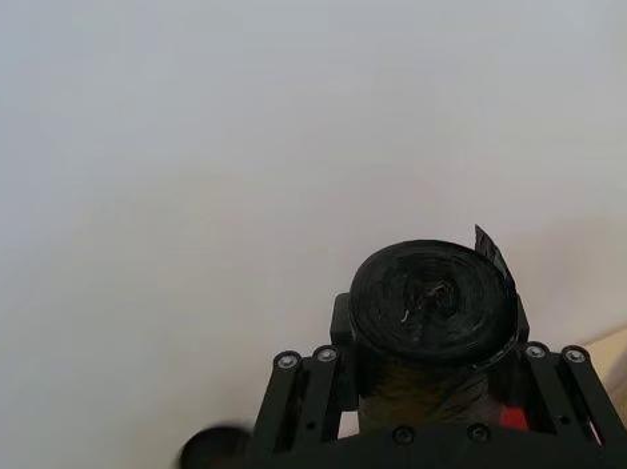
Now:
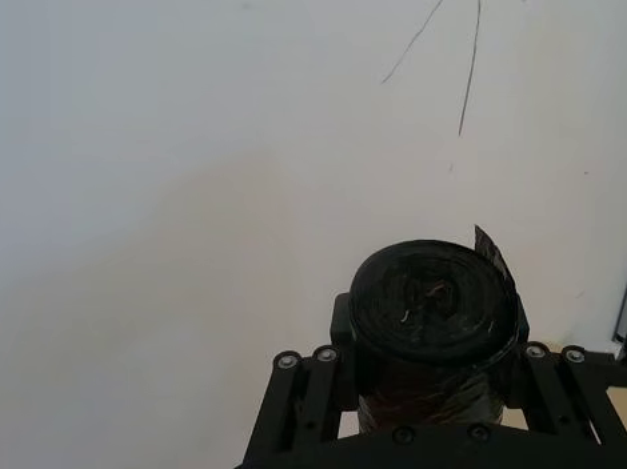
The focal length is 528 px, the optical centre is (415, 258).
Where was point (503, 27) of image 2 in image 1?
out of view
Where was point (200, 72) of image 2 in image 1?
[592, 28]
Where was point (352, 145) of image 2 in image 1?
out of view
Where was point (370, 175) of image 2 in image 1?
out of view
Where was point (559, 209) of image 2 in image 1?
out of view
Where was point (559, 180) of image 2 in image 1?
out of view
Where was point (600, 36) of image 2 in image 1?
out of view
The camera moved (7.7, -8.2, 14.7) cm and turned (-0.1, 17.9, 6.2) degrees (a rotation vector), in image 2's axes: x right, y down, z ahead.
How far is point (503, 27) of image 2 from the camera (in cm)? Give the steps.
In image 1: out of view, so can't triangulate
Estimated depth ≈ 33.5 cm
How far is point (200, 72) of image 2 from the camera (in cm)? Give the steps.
In image 1: (592, 28)
Lens distortion: small
Without the rotation = (592, 28) rotated by (0.1, -17.9, -6.2) degrees = (397, 29)
Parallax in x = 397 - 200 = 197 px
Pixels from centre = 397 - 415 = -18 px
Depth = (focal length * move right - pixels from centre * move ahead) / parallax = (528 * 7.7 - (-18) * 14.7) / 197 = (4065.6 - (-264.6)) / 197 = 4330.2 / 197 = 22.0 cm
